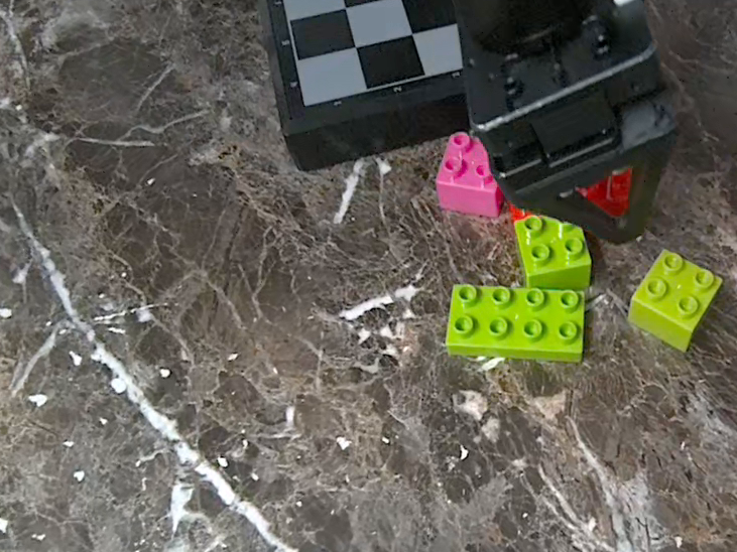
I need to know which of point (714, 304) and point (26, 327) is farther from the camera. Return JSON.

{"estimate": "point (26, 327)"}

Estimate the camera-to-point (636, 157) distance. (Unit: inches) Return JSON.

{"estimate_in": 9.2}

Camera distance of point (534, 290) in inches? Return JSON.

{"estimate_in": 12.3}

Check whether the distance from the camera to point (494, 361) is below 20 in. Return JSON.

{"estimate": true}

